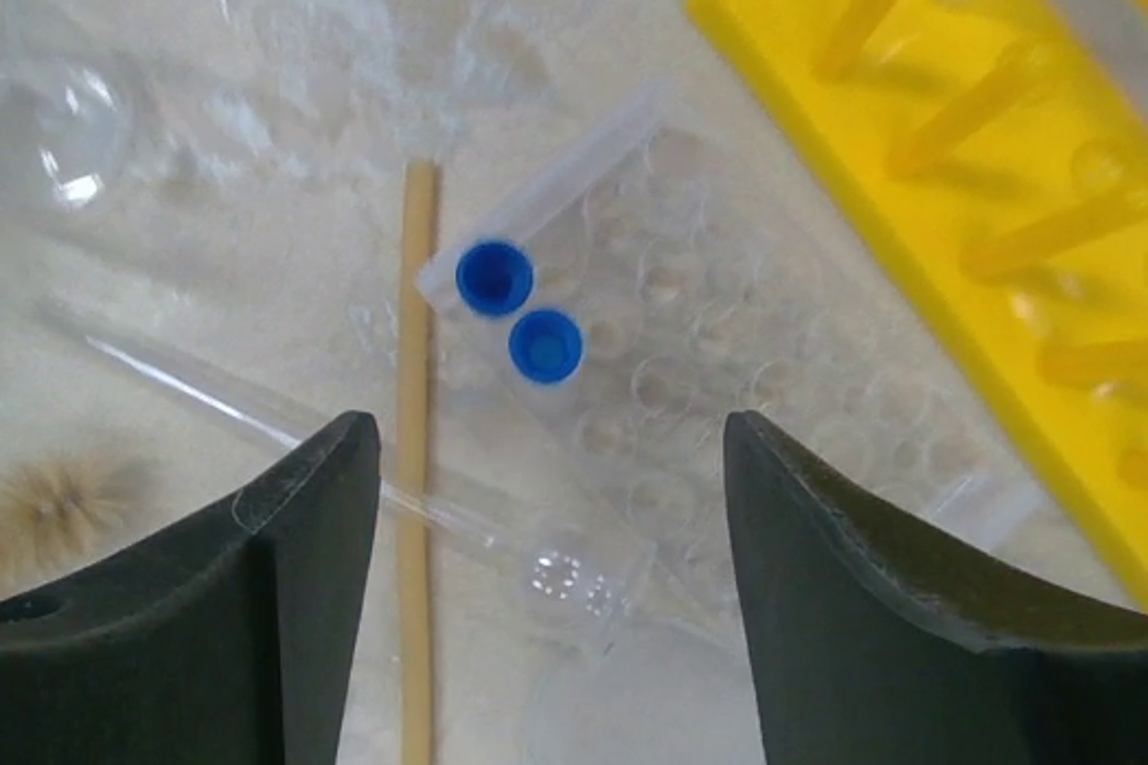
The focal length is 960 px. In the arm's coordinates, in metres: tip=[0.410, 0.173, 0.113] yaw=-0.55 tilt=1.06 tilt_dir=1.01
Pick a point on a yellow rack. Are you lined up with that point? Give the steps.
Yellow rack: pixel (1127, 209)
Where the gripper would land, going straight down: (547, 452)
Error right in the image ≈ 0.108 m
Error up in the image ≈ 0.043 m
Image right, in the arm's axes = (cos(yaw), sin(yaw)) = (cos(-0.55), sin(-0.55)) = (0.853, -0.523)
Image up, in the arm's axes = (-sin(yaw), cos(yaw)) = (0.523, 0.853)
Move = error right × image right + error up × image up = 0.108 × (0.853, -0.523) + 0.043 × (0.523, 0.853) = (0.115, -0.020) m
New position = tip + move = (0.410, 0.173) + (0.115, -0.020) = (0.525, 0.153) m
Distance to move = √(0.115² + (-0.020)²) = 0.117 m
Lined up (within 0.02 m)? 0.117 ≥ 0.02, so no
